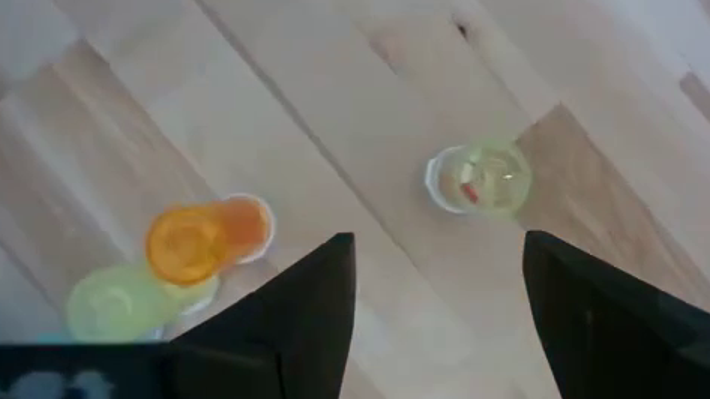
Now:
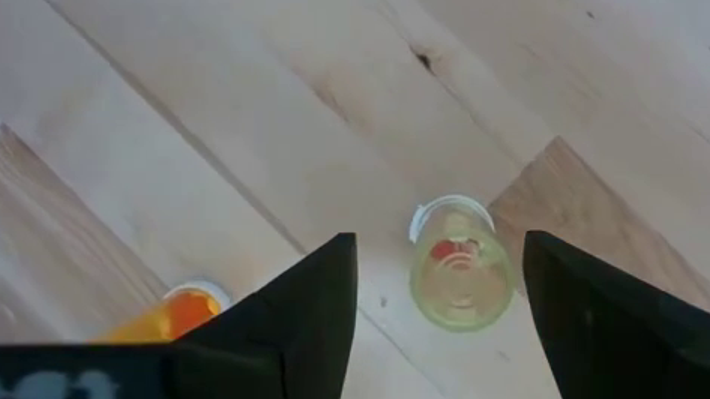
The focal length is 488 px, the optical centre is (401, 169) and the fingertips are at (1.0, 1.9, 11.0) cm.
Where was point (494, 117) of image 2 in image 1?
[513, 82]
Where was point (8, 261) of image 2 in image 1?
[65, 162]
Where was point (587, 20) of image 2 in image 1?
[589, 15]
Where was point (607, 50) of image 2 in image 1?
[602, 40]
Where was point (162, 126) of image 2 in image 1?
[232, 57]
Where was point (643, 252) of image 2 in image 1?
[618, 204]
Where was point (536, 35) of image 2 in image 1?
[551, 22]
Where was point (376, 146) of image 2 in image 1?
[415, 95]
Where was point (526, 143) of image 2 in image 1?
[535, 104]
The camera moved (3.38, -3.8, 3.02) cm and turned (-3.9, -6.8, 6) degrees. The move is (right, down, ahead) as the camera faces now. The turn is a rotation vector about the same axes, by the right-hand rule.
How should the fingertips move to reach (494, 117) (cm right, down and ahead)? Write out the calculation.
In image 1: (513, 82)
Lens distortion: small
With the camera's turn undone = (513, 82) rotated by (3.9, 6.8, -6) degrees = (566, 29)
Disparity in y = 29 - 117 = -88 px
Pixels from centre = 29 - 169 = -140 px
Depth = (focal length · move down - pixels from centre · move ahead) / disparity = (488 · (-3.8) - (-140) · 3.02) / (-88) = (-1854.4 - (-422.8)) / (-88) = -1431.6 / (-88) = 16.3 cm
Right of the camera = (x - centre x) · depth / focal length = (494 - 401) · 16.3 / 488 = 3.1 cm
Down from the camera = (y - centre y) · depth / focal length = (117 - 169) · 16.3 / 488 = -1.7 cm
Offset = (right, down, depth) - fingertips = (3.1, -1.7, 16.3) - (1.0, 1.9, 11.0) = (2.1, -3.6, 5.3) cm
Would closing now pinch that exact spot? no
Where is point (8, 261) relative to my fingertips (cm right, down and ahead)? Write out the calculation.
In image 1: (65, 162)
Lens distortion: small
With the camera's turn undone = (65, 162) rotated by (3.9, 6.8, -6) degrees = (143, 160)
Disparity in x = 143 - 8 = 135 px
Pixels from centre = 143 - 401 = -258 px
Depth = (focal length · move right - pixels from centre · move ahead) / disparity = (488 · 3.38 - (-258) · 3.02) / 135 = (1649.44 - (-779.16)) / 135 = 2428.6 / 135 = 18.0 cm
Right of the camera ≈ -14.7 cm
Down from the camera ≈ 3.4 cm
Offset = (right, down, depth) - fingertips = (-14.7, 3.4, 18.0) - (1.0, 1.9, 11.0) = (-15.7, 1.5, 7.0) cm
Would closing now pinch that exact spot? no
